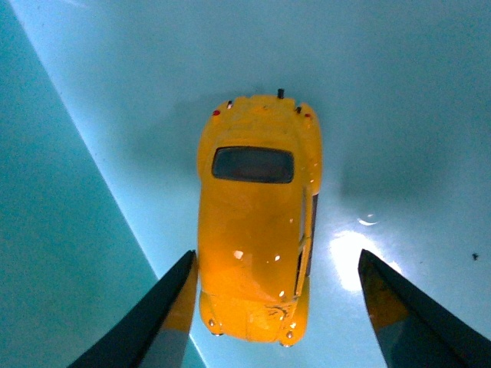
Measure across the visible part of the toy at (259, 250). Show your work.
Actual size ≈ 8.7 cm
Endpoints: (259, 95), (259, 341)
Size in pixels = 341 - 95 = 246 px
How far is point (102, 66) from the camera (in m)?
0.135
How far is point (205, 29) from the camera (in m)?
0.122
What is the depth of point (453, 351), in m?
0.062
